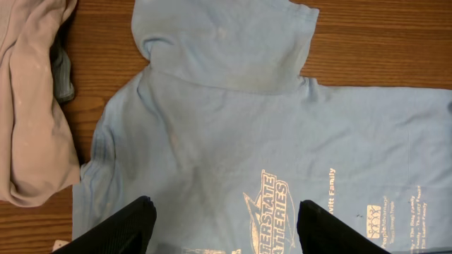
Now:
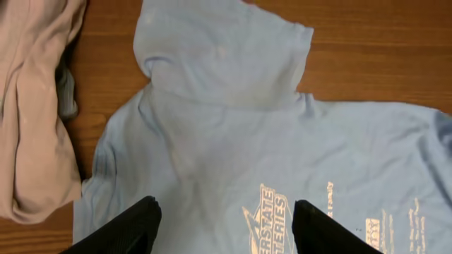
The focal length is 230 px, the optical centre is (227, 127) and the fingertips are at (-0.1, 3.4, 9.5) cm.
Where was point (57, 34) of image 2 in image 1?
[51, 12]
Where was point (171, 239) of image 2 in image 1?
[171, 224]
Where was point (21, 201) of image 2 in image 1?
[19, 184]
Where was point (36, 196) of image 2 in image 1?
[34, 180]
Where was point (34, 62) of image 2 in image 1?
[27, 40]
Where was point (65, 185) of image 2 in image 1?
[63, 169]
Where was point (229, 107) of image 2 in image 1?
[230, 91]
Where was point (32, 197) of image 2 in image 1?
[30, 181]
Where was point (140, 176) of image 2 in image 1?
[139, 161]
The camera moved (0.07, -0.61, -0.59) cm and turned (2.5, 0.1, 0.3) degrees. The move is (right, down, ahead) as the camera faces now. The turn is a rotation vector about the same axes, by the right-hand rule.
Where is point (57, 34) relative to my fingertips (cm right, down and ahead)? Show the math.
Same point in image 1: (51, 12)
Lens distortion: small
Corrected for the turn = (51, 12) rotated by (-2.5, -0.1, -0.3) degrees = (53, 25)
Parallax in y = 25 - 34 = -9 px, too small to triangulate
Depth by eye ~ 21.0 cm
Right of the camera ~ -15.7 cm
Down from the camera ~ -8.6 cm
From the fingertips = (right, down, depth) - fingertips = (-15.7, -8.6, 21.0) - (-0.1, 3.4, 9.5) = (-15.6, -12.0, 11.5) cm
If I closed now, would that point be between the fingertips? no
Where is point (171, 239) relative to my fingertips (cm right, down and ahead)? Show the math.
Same point in image 1: (171, 224)
Lens distortion: small
Corrected for the turn = (171, 224) rotated by (-2.5, -0.1, -0.3) degrees = (170, 236)
Parallax in y = 236 - 239 = -3 px, too small to triangulate
Depth by eye ~ 25.3 cm
Right of the camera = (x - centre x) * depth / focal length = (171 - 227) * 25.3 / 230 = -6.2 cm
Down from the camera = (y - centre y) * depth / focal length = (239 - 127) * 25.3 / 230 = 12.3 cm
From the fingertips = (right, down, depth) - fingertips = (-6.2, 12.3, 25.3) - (-0.1, 3.4, 9.5) = (-6.1, 8.9, 15.8) cm
If I closed now, would that point be between the fingertips? no
